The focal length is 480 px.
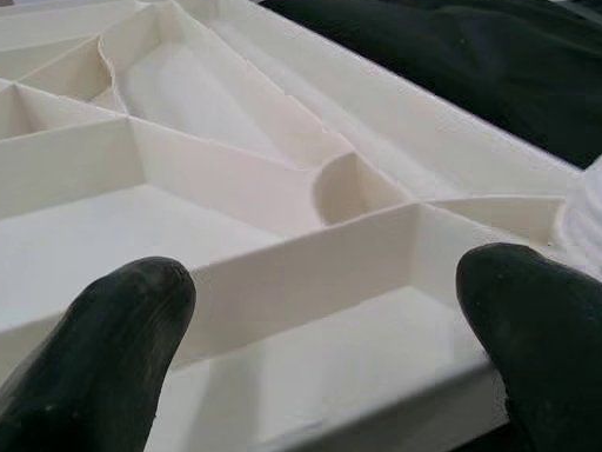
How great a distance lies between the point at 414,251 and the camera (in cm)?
14.0

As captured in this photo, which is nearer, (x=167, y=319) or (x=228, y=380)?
(x=167, y=319)

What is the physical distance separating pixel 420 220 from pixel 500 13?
1.191 feet

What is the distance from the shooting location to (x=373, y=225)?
0.135 m

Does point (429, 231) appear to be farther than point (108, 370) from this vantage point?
Yes

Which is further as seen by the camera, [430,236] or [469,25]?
[469,25]

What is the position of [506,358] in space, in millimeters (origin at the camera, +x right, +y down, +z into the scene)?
(35, 23, 82)

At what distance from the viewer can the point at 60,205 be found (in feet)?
0.617

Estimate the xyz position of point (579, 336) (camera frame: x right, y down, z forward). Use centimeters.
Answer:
(3.9, 1.6, 6.8)

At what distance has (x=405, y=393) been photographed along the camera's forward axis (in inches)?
3.94

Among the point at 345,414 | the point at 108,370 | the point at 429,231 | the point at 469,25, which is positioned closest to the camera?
the point at 108,370

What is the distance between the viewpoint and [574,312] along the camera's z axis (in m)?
0.072

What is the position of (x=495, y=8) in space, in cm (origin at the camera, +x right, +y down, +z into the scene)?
(17.3, -19.4, 42.6)

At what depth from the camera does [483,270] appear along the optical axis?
9.3 centimetres

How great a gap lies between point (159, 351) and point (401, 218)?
0.080m

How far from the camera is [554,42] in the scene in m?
0.359

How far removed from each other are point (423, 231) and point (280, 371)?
0.057 meters

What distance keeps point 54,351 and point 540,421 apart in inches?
2.74

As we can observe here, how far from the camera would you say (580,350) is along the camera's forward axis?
6.7 centimetres

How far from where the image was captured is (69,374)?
59mm

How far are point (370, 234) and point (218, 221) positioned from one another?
0.068 metres

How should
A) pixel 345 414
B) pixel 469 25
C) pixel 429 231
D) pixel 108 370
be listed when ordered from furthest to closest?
pixel 469 25 > pixel 429 231 > pixel 345 414 > pixel 108 370
